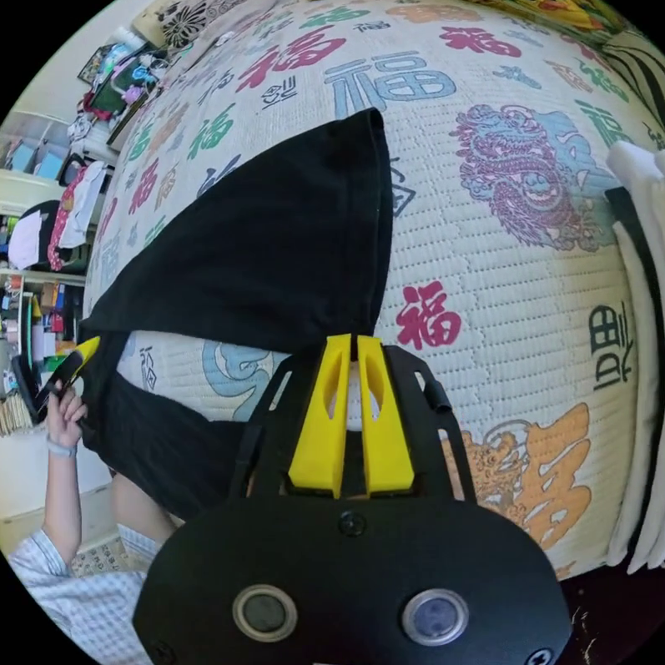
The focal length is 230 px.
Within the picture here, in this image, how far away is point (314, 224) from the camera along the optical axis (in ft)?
0.61

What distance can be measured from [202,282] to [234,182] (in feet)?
0.37

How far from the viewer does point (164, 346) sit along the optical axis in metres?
0.28

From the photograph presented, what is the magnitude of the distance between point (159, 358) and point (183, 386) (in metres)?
0.07

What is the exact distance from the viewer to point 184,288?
9.61 inches

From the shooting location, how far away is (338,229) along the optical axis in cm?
17.9

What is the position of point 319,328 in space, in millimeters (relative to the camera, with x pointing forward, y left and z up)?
(187, 11, 3)

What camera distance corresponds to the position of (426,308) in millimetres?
155

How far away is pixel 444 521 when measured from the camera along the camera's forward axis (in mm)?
40

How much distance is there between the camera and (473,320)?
14.2 centimetres

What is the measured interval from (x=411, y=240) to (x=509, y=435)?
0.16 metres

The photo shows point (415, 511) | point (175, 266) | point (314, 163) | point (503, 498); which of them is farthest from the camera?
point (175, 266)

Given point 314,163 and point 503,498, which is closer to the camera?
point 503,498

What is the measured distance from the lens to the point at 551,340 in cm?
11.9

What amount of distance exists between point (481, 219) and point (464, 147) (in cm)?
7.4

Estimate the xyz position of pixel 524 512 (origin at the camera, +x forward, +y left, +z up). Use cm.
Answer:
(11.5, -15.8, -15.2)

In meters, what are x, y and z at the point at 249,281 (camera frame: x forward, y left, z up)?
(0.211, 0.079, 0.048)

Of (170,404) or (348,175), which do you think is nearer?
(348,175)

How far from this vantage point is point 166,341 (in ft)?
0.91

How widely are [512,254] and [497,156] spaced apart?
91 mm

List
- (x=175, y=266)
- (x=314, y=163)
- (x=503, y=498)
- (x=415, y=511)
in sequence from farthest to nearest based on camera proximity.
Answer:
(x=175, y=266) → (x=314, y=163) → (x=503, y=498) → (x=415, y=511)

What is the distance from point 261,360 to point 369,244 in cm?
13.5

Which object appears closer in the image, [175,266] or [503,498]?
[503,498]
